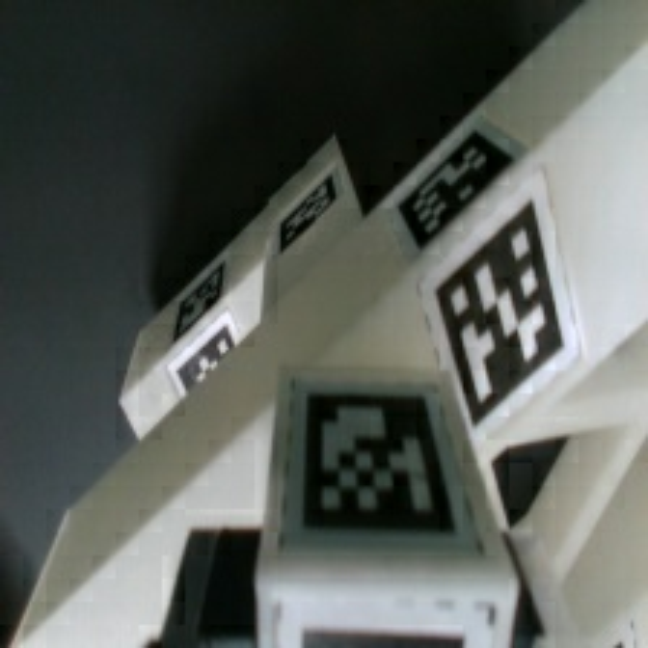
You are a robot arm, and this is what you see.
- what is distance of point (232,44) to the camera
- 17.0 centimetres
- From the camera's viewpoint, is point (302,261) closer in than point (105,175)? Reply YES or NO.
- YES
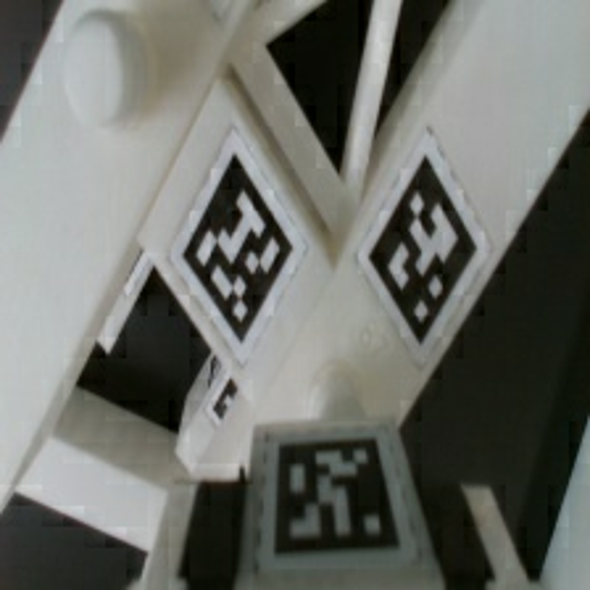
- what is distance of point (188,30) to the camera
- 9.6 centimetres
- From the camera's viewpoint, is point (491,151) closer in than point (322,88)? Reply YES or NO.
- YES
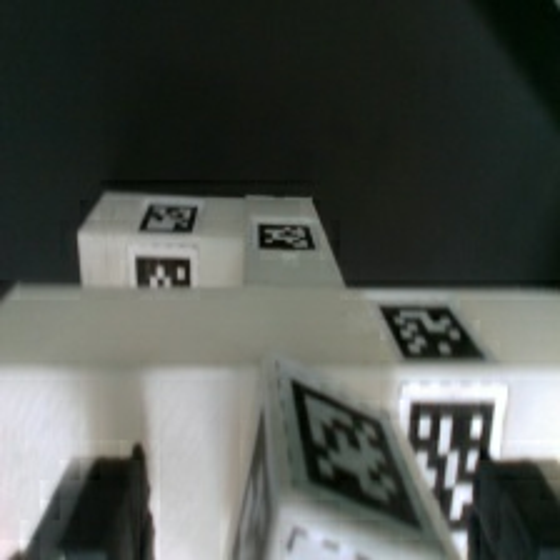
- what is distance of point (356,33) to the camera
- 16.7 centimetres
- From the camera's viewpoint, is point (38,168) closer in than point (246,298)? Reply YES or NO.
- NO
